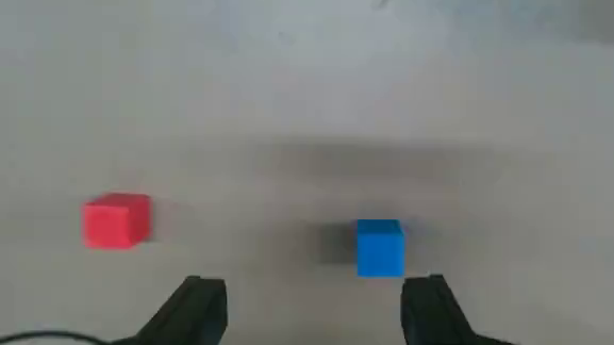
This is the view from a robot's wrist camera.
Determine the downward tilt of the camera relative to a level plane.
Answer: 77 deg.
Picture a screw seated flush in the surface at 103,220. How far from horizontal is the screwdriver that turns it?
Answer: 89 deg.
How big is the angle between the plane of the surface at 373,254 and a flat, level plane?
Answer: 6 deg.
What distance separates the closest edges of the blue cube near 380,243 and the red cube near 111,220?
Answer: 17 cm.
